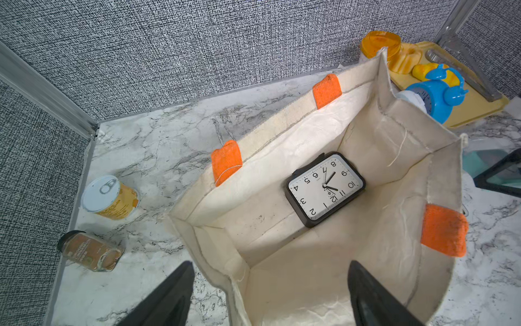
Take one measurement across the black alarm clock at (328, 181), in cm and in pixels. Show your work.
Physical size ≈ 15.2 cm
Edge pixels: (292, 207), (352, 165)
Size in pixels = √((352 − 292)² + (207 − 165)²) = 73 px
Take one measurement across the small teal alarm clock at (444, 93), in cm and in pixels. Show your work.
Physical size ≈ 9.1 cm
Edge pixels: (426, 74), (455, 105)
Size in pixels = √((455 − 426)² + (105 − 74)²) = 42 px
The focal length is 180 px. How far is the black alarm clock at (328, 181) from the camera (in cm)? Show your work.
Distance = focal length × physical size ÷ size in pixels = 180 × 15.2 ÷ 73 = 37.5 cm
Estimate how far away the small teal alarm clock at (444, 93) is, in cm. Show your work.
Distance = focal length × physical size ÷ size in pixels = 180 × 9.1 ÷ 42 = 39.0 cm
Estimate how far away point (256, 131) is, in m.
0.214
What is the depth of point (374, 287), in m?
0.074
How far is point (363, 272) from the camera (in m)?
0.082
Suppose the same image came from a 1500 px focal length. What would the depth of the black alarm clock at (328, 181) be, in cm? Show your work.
Distance = focal length × physical size ÷ size in pixels = 1500 × 15.2 ÷ 73 = 312.3 cm
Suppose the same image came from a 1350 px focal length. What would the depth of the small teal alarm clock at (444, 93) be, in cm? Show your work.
Distance = focal length × physical size ÷ size in pixels = 1350 × 9.1 ÷ 42 = 292.5 cm
